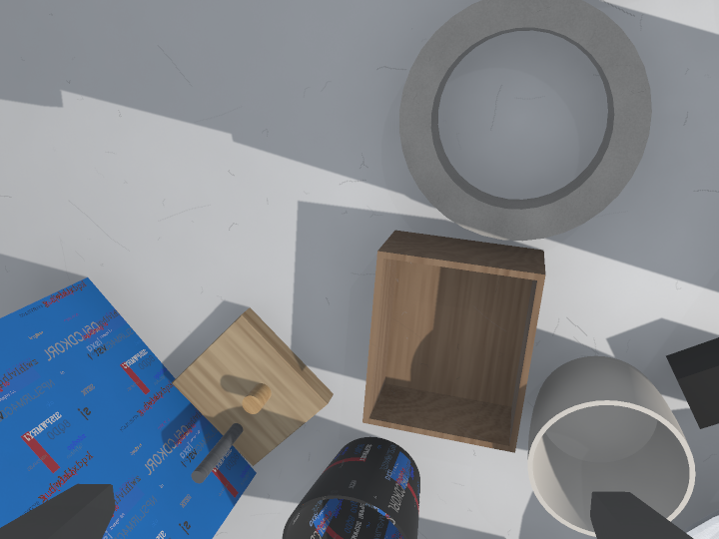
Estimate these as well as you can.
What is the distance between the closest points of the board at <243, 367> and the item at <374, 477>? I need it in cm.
2.5 cm
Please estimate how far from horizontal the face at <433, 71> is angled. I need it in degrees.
0°
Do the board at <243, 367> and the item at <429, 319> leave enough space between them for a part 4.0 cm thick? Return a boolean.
false
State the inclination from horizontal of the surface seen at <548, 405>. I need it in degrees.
88°
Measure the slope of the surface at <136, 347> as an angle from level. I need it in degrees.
90°
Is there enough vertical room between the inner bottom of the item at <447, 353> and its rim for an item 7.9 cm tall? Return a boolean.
false
